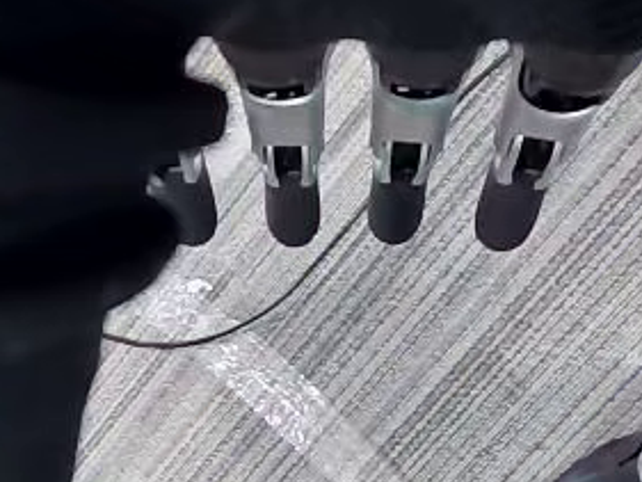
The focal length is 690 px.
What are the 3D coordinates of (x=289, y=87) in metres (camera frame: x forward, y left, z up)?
(0.144, 0.007, 0.029)

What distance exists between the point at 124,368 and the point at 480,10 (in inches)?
26.39

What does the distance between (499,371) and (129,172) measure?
58.3 cm

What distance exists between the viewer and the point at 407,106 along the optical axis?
14.7 centimetres

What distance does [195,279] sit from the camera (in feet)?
2.289

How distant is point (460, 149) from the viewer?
65.3 cm

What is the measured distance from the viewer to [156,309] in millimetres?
703

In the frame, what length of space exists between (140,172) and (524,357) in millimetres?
583

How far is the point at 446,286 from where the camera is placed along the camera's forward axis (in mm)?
630

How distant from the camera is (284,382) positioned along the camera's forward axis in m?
0.653

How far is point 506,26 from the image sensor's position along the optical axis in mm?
93

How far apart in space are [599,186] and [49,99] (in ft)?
2.027

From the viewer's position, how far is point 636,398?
0.571m

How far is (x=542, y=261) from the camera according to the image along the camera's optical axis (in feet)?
2.013

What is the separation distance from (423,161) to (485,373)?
0.465 metres

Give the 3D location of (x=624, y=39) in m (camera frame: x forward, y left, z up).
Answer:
(0.101, -0.040, 0.026)

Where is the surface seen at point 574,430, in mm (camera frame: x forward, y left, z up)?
(578, -214, -160)
